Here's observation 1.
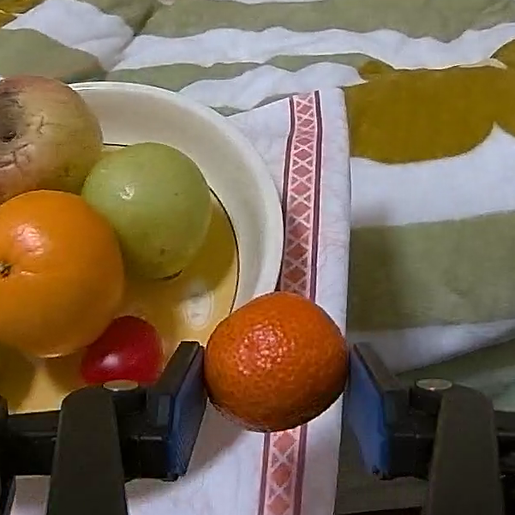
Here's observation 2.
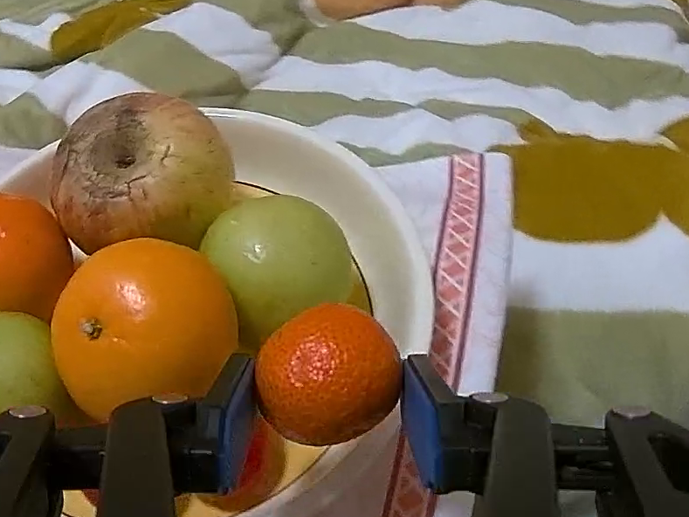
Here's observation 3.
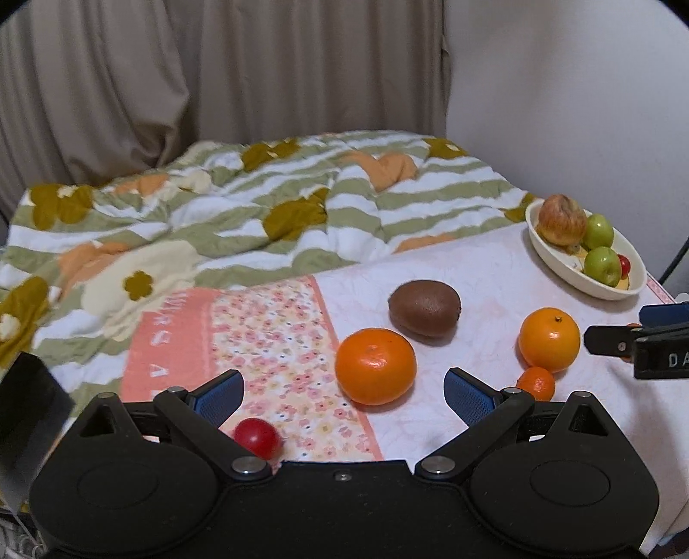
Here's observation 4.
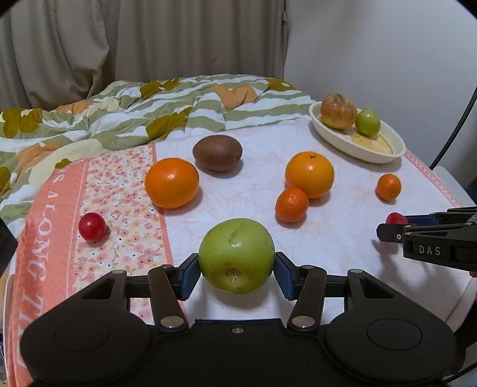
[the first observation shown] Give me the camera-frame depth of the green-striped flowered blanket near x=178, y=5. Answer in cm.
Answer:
approximately 76.3 cm
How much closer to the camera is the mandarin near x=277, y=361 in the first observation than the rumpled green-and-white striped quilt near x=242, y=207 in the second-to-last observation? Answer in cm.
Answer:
62.1 cm
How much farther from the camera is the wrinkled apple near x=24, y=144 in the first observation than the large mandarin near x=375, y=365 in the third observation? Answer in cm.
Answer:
3.9 cm
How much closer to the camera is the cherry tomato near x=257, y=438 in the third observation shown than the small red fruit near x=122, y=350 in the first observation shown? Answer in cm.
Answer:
3.3 cm
